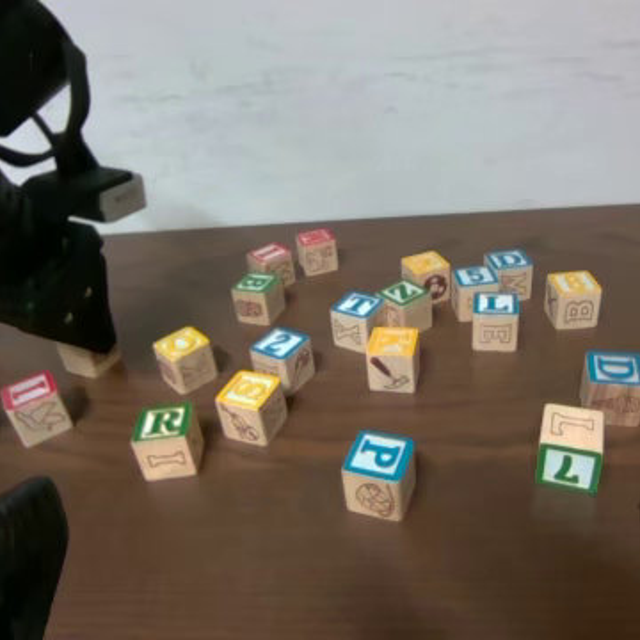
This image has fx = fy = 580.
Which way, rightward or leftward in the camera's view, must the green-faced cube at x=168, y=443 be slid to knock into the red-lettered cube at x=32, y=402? leftward
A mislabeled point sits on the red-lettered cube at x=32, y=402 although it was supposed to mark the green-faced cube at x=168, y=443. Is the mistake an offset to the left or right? left
